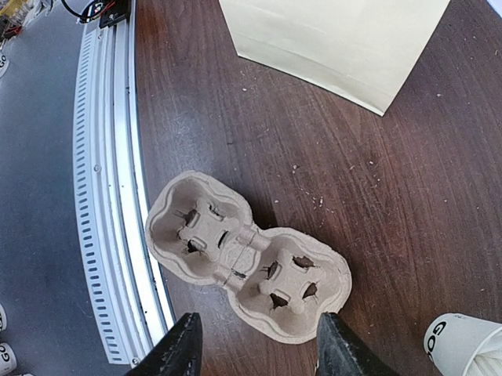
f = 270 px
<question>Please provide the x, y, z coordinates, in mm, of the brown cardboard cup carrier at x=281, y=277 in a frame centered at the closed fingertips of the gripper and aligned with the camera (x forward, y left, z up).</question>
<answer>(185, -27, -45)</answer>
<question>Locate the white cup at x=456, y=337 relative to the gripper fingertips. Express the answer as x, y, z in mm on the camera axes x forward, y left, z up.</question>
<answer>(88, -197, -95)</answer>
